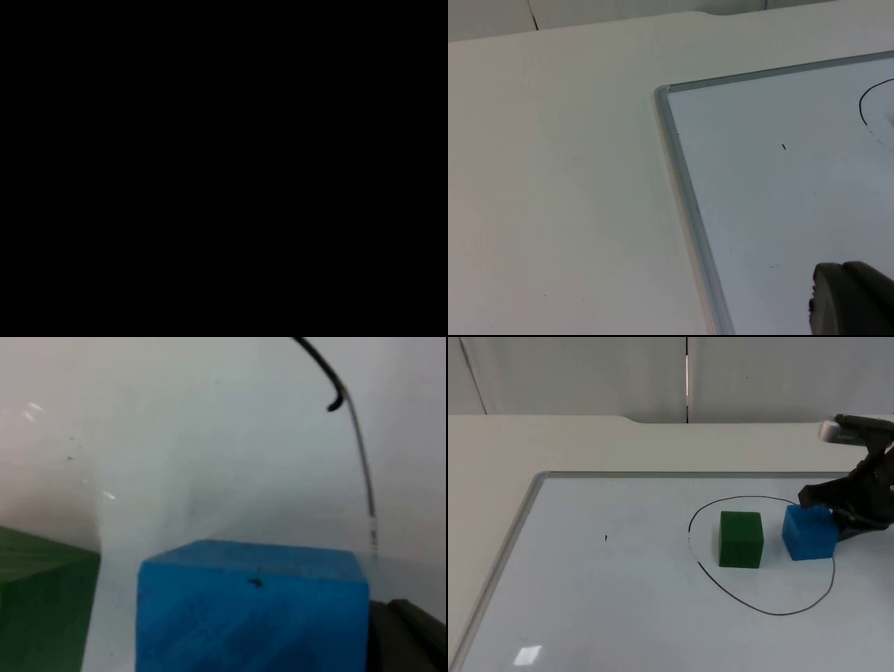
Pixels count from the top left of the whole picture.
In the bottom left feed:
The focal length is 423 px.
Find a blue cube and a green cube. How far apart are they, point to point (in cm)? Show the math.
Blue cube: at (252, 609), depth ≈ 9.1 cm
Green cube: at (42, 602), depth ≈ 12.0 cm
Gap in the image plane ≈ 5.7 cm
Depth gap = 12.0 − 9.1 = 2.9 cm
Distance = √(gap in the image plane² + depth gap²) = √(5.7² + 2.9²) = 6.4 cm
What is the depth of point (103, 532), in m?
0.151
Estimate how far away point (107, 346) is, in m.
0.149
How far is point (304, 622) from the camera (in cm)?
9.0
